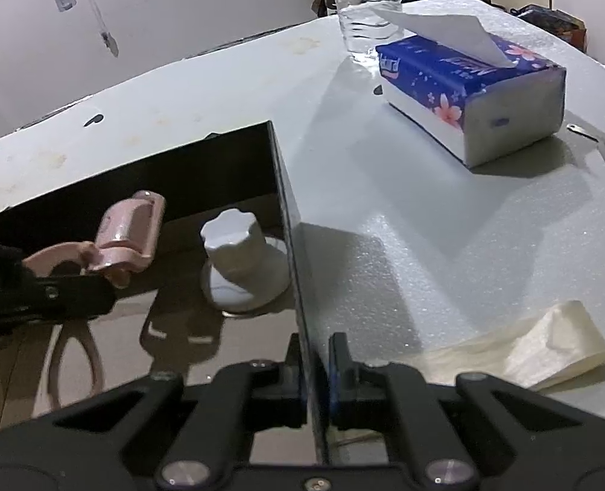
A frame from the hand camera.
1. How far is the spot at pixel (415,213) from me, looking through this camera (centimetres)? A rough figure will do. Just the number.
25
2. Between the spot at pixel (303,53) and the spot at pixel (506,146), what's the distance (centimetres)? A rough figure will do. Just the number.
30
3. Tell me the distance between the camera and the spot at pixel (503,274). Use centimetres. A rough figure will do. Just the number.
20
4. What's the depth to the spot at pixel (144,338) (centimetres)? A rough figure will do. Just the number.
22
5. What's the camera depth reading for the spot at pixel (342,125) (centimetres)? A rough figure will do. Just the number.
34
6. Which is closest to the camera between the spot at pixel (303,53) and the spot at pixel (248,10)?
spot at pixel (303,53)
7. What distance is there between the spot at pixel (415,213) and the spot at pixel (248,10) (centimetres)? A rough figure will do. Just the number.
106
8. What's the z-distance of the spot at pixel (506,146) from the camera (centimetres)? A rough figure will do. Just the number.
26
